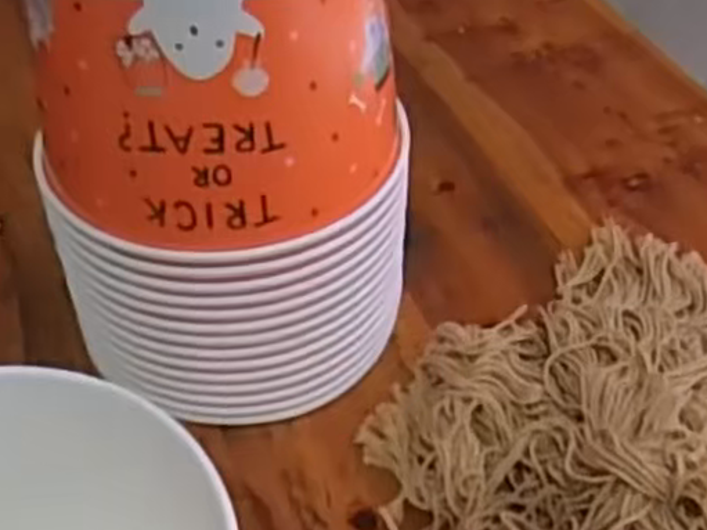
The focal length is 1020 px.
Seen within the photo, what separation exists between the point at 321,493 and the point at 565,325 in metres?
0.137

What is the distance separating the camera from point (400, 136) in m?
0.463

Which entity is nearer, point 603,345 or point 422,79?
point 603,345

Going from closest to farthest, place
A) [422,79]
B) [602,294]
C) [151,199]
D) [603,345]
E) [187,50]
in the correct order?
[187,50], [151,199], [603,345], [602,294], [422,79]

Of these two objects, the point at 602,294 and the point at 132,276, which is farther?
the point at 602,294

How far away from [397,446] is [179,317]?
112mm

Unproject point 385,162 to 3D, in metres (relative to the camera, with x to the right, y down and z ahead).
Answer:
(0.014, -0.044, 0.437)

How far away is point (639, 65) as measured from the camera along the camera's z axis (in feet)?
2.252

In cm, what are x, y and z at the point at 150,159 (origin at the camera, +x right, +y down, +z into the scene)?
(-7.5, -3.9, 38.7)

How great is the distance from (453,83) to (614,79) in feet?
0.362

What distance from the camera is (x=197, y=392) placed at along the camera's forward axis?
0.466m

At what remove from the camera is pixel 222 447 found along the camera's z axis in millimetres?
474

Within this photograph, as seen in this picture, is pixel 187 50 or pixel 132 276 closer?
pixel 187 50

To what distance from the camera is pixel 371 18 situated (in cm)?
39.4

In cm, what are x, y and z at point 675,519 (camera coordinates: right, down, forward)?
(12.4, 9.8, 38.4)

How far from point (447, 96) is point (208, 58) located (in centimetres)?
33.5

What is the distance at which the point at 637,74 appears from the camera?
67.7cm

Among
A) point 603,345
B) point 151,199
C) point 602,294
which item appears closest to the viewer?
point 151,199

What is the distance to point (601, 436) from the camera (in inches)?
16.16

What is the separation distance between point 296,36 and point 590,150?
0.305m

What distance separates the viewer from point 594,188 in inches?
23.33

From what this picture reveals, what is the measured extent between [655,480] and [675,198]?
24.8cm

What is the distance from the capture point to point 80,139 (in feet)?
1.309
